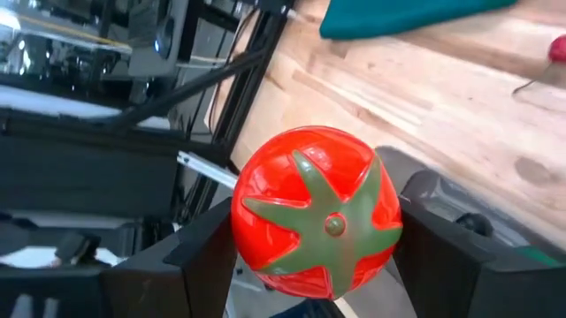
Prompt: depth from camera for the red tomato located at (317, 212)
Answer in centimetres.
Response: 7.7 centimetres

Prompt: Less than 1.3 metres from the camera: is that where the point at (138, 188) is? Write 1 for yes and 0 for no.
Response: 1

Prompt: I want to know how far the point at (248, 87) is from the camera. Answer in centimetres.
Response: 57.4 centimetres

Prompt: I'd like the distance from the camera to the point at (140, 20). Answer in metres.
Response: 1.060 metres

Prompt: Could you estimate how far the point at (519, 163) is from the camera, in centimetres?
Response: 24.2 centimetres

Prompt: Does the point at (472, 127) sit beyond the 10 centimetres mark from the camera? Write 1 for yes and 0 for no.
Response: 1

